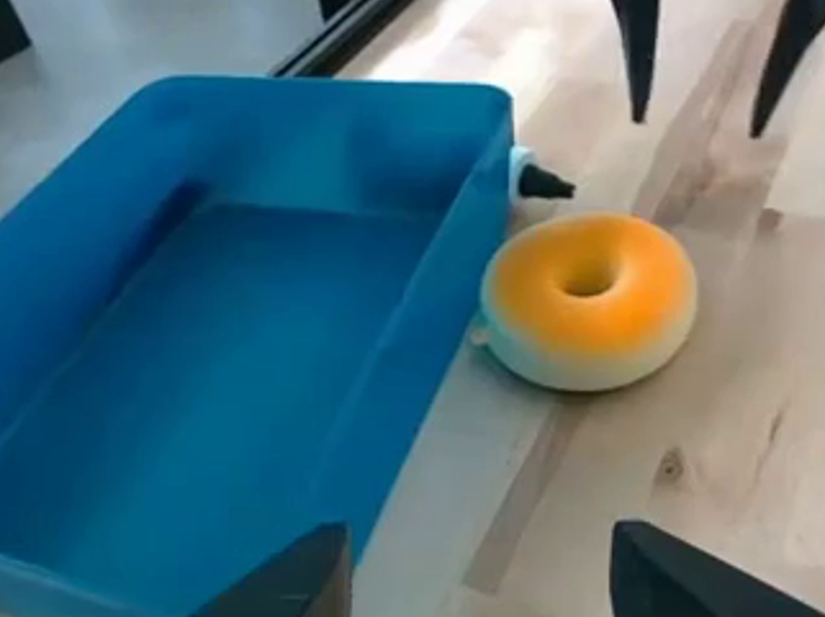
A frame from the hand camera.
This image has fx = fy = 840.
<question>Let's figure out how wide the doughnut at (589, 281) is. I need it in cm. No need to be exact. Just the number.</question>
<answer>8</answer>
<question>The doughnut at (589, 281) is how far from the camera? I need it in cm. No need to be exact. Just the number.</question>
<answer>32</answer>
